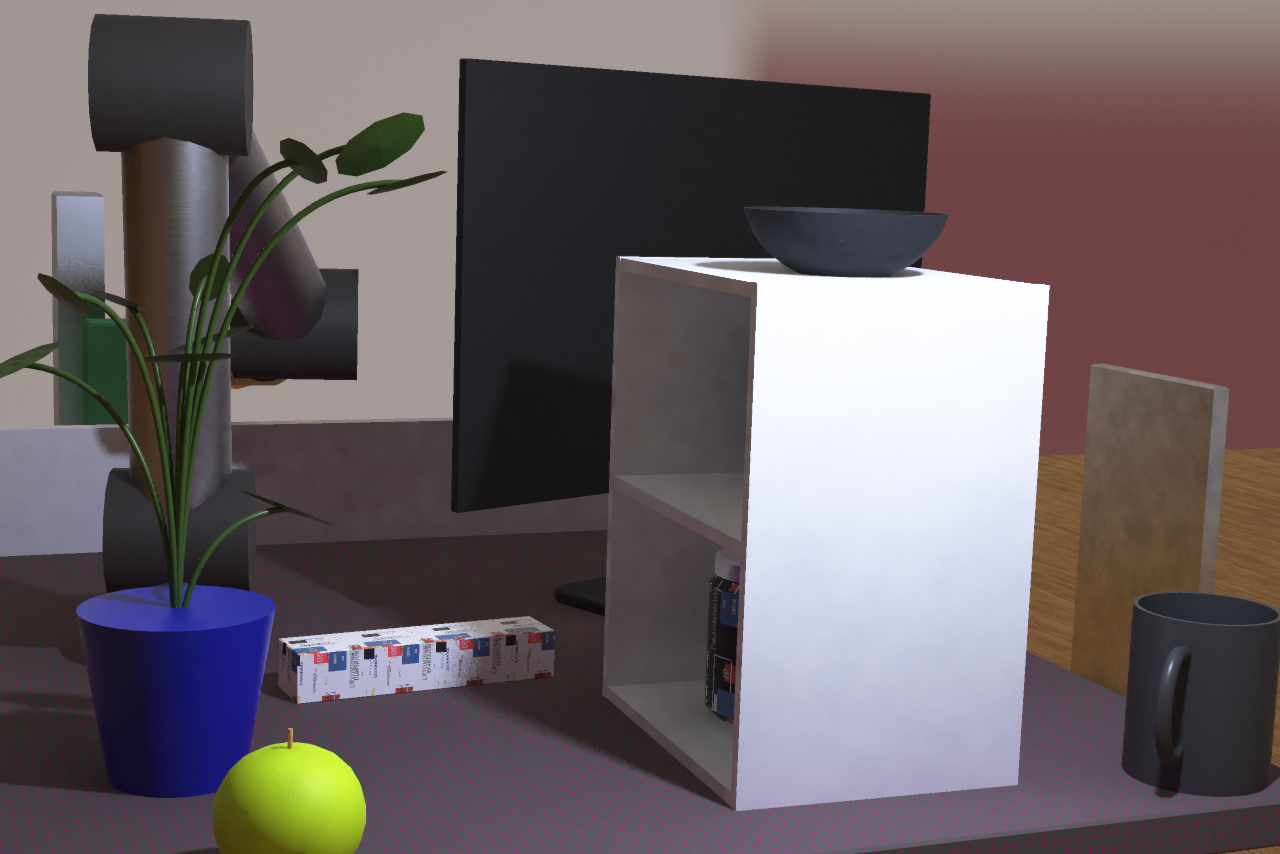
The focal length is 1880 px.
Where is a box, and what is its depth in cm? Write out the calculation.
Location: (414, 659)
Opposite edges: (278, 672), (554, 647)
Span in pixels = √((554 - 278)² + (672 - 647)²) = 277 px
Real span ≈ 19.8 cm
Distance = focal length · real span / span in pixels = 1880 · 19.8 / 277 = 134.4 cm
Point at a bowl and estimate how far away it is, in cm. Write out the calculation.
Location: (845, 238)
Opposite edges: (758, 239), (931, 245)
Span in pixels = √((931 - 758)² + (245 - 239)²) = 173 px
Real span ≈ 10.4 cm
Distance = focal length · real span / span in pixels = 1880 · 10.4 / 173 = 113.0 cm
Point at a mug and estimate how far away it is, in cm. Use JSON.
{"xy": [1201, 693], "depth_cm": 114.6}
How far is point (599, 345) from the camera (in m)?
1.50
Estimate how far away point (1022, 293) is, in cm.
111.4
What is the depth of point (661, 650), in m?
1.33
